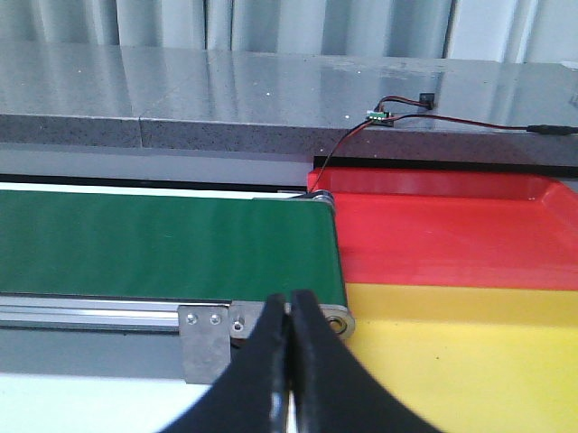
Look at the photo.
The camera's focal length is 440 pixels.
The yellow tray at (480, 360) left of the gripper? nope
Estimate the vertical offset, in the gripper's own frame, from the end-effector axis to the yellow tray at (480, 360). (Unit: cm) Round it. down by 16 centimetres
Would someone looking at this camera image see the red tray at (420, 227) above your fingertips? yep
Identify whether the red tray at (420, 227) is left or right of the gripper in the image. right
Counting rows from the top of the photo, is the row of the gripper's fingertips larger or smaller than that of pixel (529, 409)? smaller
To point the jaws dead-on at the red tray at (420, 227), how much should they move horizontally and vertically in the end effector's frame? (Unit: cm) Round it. right by 15 centimetres / down by 14 centimetres
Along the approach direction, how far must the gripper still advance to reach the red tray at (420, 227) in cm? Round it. approx. 38 centimetres
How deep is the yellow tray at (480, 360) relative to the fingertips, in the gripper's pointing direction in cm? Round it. approx. 18 centimetres
